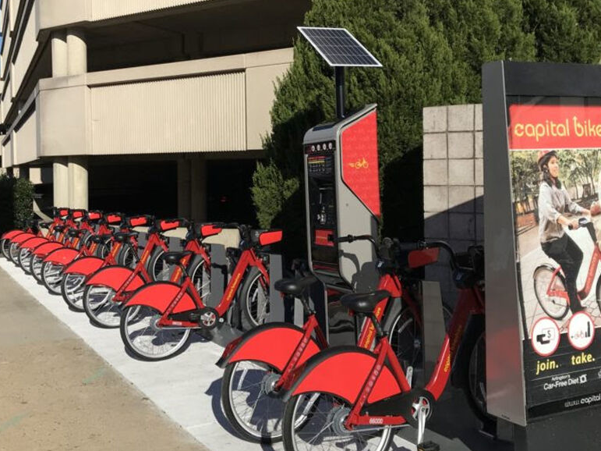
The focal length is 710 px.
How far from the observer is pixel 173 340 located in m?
6.57

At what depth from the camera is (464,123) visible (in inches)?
234

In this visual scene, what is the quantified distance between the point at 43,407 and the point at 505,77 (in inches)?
155

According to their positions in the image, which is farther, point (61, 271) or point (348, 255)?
point (61, 271)

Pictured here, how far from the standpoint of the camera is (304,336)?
422 cm

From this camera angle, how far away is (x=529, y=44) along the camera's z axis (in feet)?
25.0

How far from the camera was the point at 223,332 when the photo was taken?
708 centimetres

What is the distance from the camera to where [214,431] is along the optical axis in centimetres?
456

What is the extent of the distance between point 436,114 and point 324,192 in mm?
1262

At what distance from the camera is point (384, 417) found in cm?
367

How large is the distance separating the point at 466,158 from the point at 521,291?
2.68 metres

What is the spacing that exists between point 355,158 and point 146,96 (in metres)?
7.74

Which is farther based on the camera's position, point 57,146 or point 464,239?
point 57,146

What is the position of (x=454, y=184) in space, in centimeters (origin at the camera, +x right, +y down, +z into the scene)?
(132, -35, 605)

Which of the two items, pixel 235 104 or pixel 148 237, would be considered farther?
pixel 235 104

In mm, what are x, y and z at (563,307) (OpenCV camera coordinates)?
(1324, 415, 3563)

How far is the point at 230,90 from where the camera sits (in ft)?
38.7

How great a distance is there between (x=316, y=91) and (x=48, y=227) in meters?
7.29

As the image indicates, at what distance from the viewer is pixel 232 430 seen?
14.9 feet

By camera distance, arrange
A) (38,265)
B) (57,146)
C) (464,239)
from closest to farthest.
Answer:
(464,239) → (38,265) → (57,146)

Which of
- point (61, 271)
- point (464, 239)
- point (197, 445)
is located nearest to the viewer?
point (197, 445)

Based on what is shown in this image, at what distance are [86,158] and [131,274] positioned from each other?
888 centimetres

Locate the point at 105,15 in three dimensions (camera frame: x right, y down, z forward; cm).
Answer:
(-388, -416, 1405)
